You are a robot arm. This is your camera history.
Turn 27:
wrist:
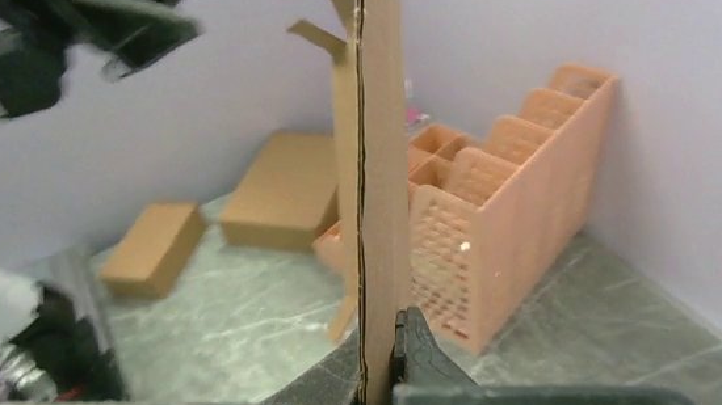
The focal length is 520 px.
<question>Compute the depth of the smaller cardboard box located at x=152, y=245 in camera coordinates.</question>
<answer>33.5 inches</answer>
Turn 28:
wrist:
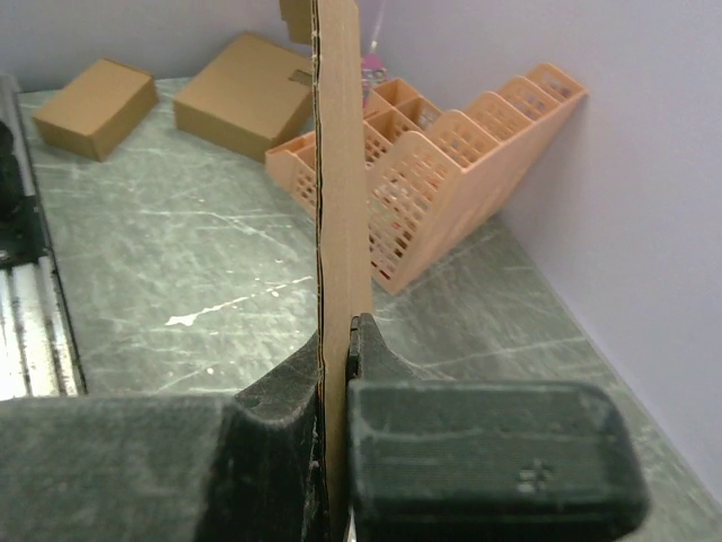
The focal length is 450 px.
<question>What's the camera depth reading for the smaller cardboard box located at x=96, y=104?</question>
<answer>27.7 inches</answer>
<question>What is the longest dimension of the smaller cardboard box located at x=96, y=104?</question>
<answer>7.4 inches</answer>
